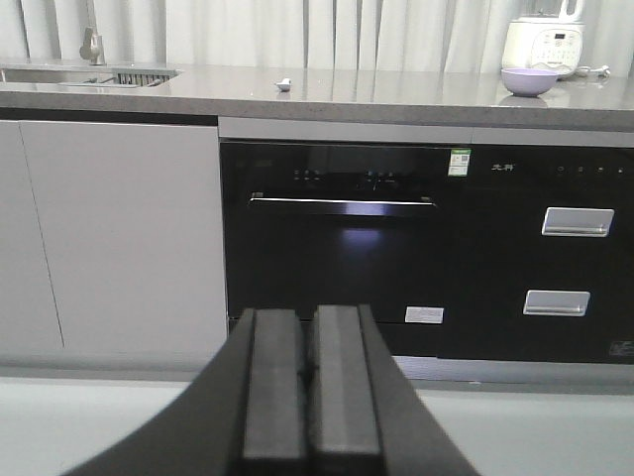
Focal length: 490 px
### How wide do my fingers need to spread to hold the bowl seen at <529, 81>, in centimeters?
6.7 cm

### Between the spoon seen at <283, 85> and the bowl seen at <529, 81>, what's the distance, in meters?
0.586 m

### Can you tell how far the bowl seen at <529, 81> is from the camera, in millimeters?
1169 mm

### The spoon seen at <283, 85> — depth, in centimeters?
120.5 cm

